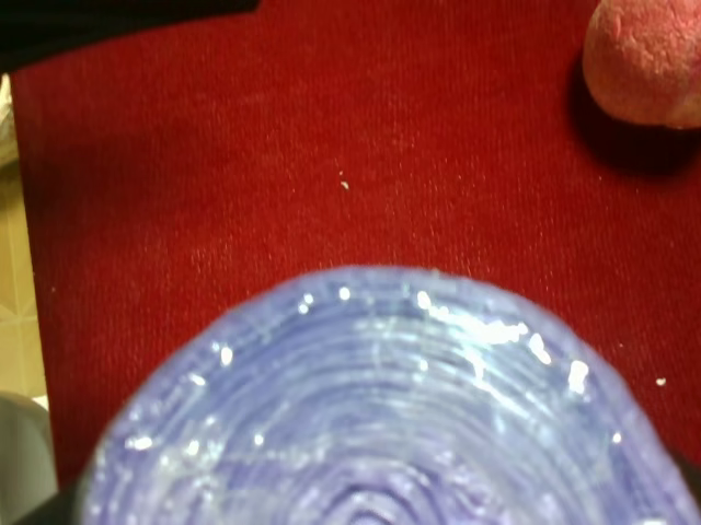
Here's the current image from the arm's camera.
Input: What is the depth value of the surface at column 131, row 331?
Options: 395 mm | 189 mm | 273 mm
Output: 273 mm
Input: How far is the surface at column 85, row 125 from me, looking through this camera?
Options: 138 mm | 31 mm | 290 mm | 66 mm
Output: 290 mm
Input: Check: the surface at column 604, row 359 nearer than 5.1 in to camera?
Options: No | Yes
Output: No
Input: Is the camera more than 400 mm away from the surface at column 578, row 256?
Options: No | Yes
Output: No
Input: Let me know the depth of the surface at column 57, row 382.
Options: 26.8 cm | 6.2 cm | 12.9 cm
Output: 26.8 cm
